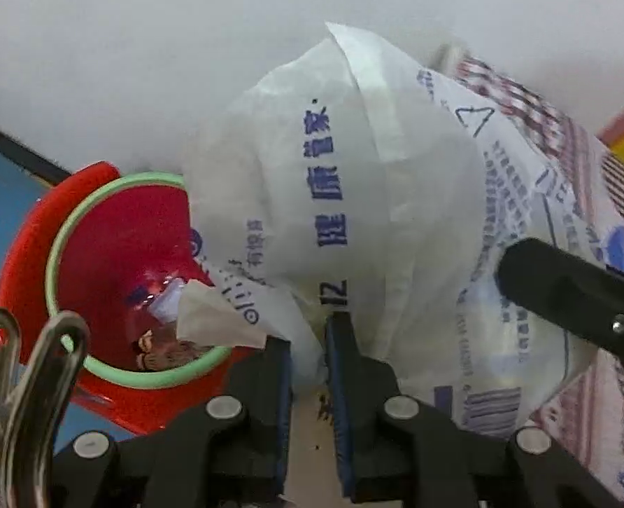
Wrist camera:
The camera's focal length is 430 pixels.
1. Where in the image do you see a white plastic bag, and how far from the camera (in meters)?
<378, 183>, 0.100 meters
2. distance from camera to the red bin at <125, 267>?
It's 0.609 meters away.
